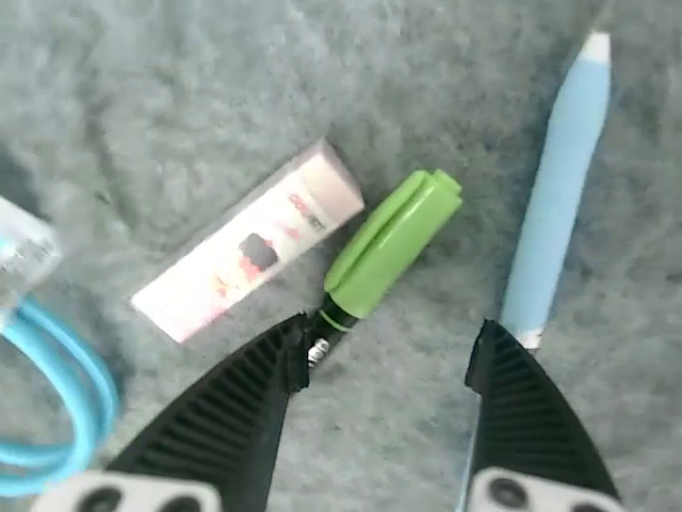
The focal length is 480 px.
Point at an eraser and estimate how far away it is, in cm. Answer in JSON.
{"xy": [250, 256], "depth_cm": 11.7}
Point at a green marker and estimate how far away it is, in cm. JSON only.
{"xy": [389, 244], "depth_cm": 11.6}
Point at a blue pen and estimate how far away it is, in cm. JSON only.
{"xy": [554, 193], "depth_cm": 11.4}
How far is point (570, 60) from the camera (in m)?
0.110
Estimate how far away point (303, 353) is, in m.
0.118
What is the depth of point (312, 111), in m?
0.116
